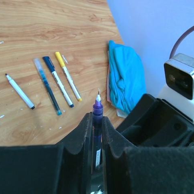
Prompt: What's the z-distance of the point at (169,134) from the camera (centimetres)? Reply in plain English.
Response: The point at (169,134) sits 16.5 centimetres from the camera.

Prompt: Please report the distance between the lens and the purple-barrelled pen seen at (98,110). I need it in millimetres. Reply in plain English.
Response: Looking through the camera, the purple-barrelled pen seen at (98,110) is about 136 millimetres away.

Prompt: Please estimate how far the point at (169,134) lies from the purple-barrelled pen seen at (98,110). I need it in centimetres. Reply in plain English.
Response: Between the point at (169,134) and the purple-barrelled pen seen at (98,110), the distance is 8.5 centimetres.

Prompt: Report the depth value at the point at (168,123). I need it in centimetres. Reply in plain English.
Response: The point at (168,123) appears at a camera distance of 17.1 centimetres.

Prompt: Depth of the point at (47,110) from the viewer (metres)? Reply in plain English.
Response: The depth of the point at (47,110) is 0.357 metres.

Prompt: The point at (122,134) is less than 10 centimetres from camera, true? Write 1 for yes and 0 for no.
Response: 0

